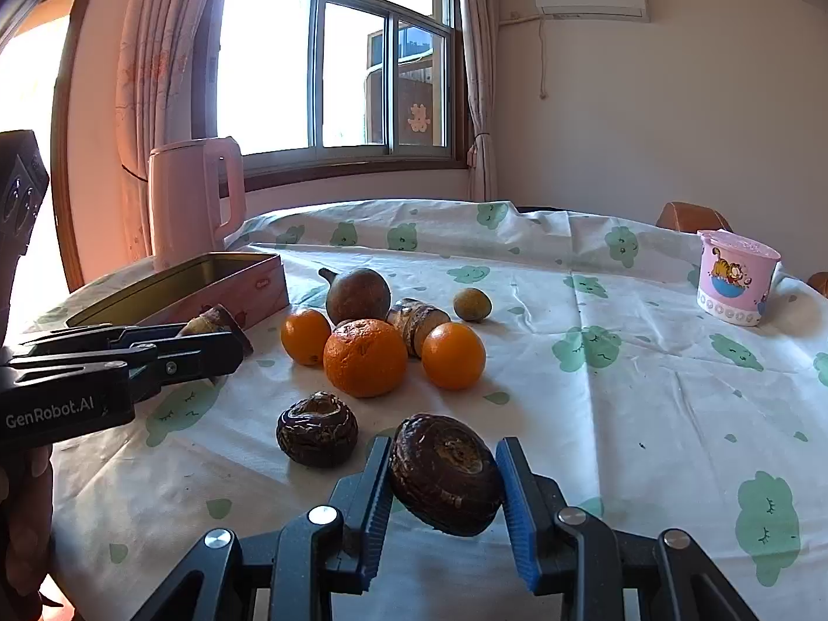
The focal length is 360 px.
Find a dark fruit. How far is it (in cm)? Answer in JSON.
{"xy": [447, 482], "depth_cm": 9.3}
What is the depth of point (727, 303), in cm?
28.1
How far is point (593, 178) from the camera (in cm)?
206.8
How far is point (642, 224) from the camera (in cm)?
40.7
